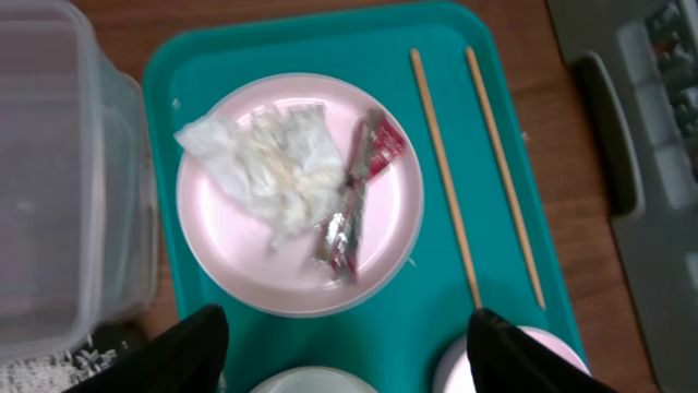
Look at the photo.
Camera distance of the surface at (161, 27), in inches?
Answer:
11.7 in
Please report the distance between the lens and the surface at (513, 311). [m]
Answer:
0.302 m
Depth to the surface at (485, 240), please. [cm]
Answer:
30.8 cm
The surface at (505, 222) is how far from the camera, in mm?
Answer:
313 mm
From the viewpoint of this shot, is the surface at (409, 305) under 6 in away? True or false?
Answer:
False
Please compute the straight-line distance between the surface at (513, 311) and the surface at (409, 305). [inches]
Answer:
3.6 in
